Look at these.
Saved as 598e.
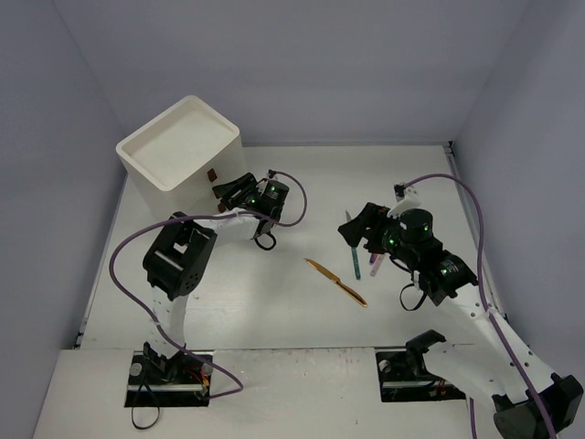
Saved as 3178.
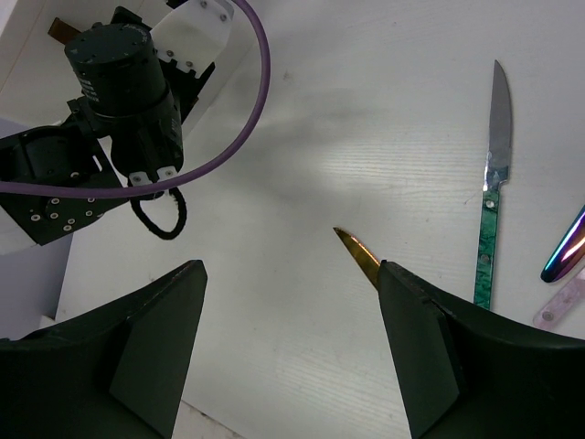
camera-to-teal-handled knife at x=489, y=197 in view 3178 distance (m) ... 0.303
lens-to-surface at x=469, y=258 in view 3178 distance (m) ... 0.307
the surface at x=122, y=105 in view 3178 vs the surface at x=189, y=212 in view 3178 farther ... surface at x=189, y=212 in view 3178
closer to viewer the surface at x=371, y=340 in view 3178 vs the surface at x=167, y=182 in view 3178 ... surface at x=167, y=182 in view 3178
